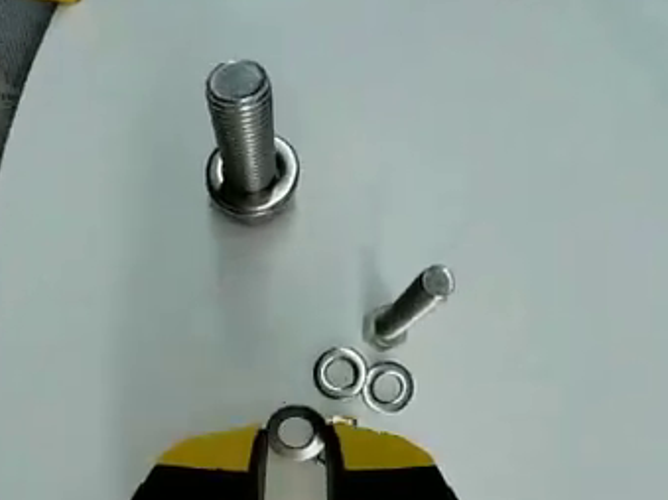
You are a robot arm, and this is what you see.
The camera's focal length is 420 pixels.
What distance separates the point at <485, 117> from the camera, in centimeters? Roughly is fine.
about 20 cm

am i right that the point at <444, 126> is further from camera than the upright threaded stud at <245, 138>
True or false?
true

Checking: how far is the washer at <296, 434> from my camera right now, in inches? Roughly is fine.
about 5 in

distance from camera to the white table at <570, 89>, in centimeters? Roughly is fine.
about 23 cm

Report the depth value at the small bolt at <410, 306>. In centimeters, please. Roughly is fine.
about 11 cm

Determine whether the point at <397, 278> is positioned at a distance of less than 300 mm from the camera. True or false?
true

